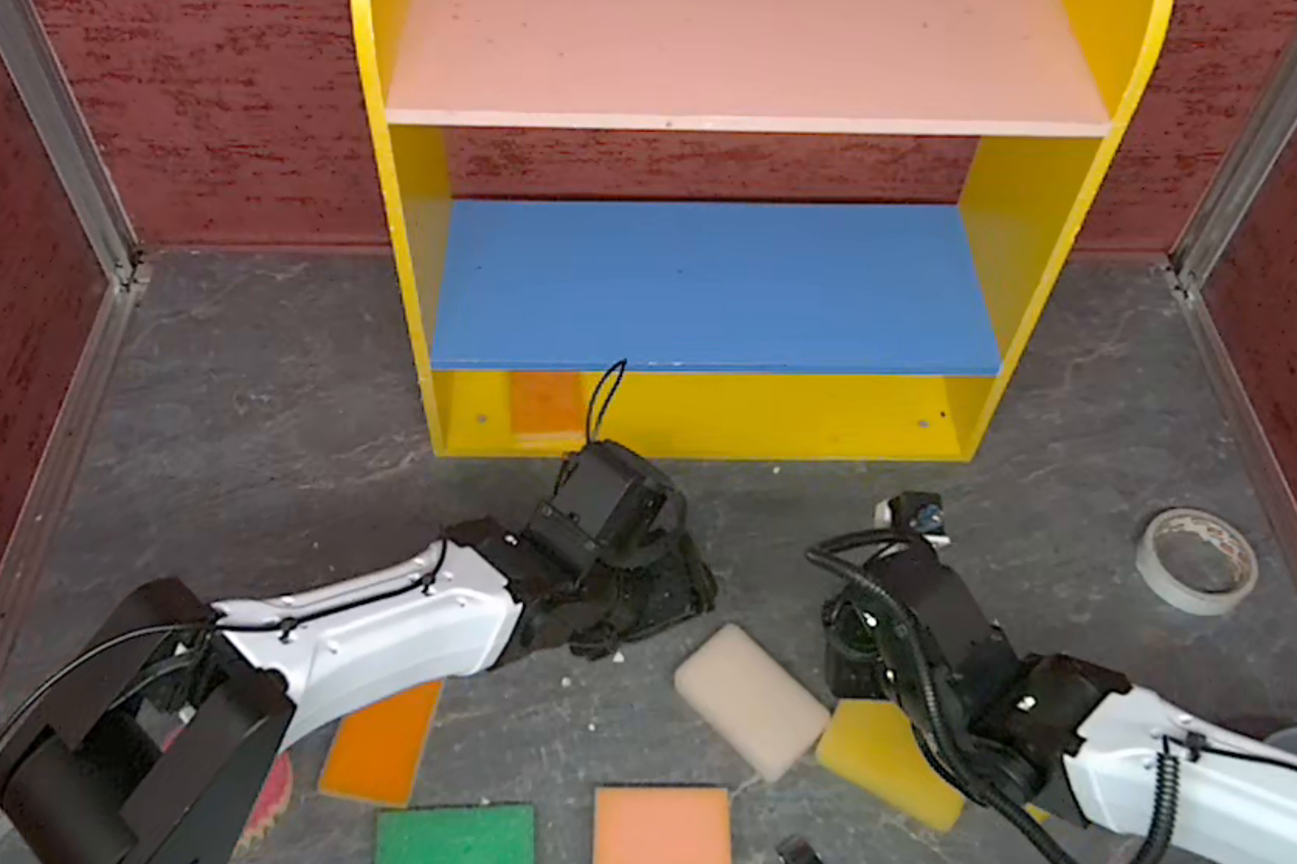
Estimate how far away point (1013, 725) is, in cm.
62.3
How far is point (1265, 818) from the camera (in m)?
0.509
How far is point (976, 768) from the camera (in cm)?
62.8
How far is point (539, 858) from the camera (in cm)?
83.6
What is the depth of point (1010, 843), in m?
0.849
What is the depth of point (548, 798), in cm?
86.5
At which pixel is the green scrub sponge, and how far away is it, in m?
(425, 857), 0.823 m
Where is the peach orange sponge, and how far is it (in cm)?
(643, 841), 82.0 cm
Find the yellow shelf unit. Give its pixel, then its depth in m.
(739, 329), 0.919 m
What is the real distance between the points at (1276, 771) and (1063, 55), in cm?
50.8
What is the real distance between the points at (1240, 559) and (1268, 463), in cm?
19.6
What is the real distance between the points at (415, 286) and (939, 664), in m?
0.479
